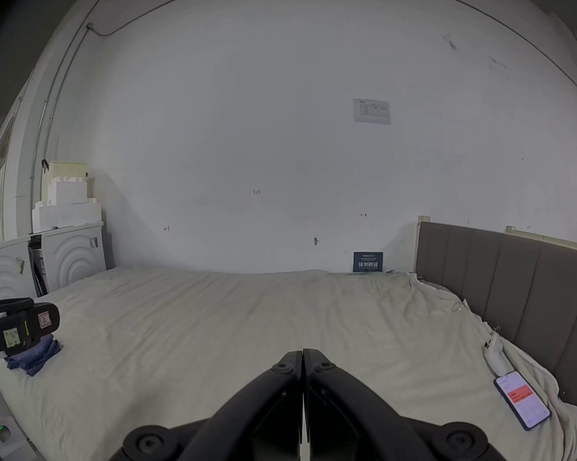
Checking the surface at (334, 207) against the surface at (466, 358), the farther from the camera turns out to be the surface at (334, 207).
Checking the surface at (390, 98) against the surface at (465, 324), the farther from the camera turns out to be the surface at (390, 98).
The straight-line distance between the surface at (465, 324) and the surface at (334, 207) is 88.1 cm.
The estimated depth of the surface at (224, 271) from the camera is 130.9 cm.
Going straight from the surface at (371, 181) to the surface at (224, 271) covers 101.8 cm.
